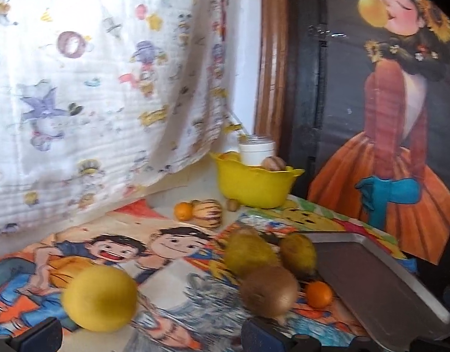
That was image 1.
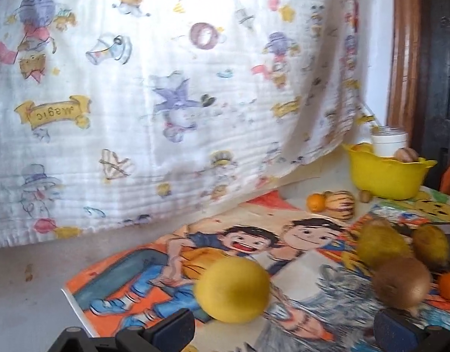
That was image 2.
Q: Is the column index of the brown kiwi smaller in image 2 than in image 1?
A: No
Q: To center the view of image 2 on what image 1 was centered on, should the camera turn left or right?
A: Right
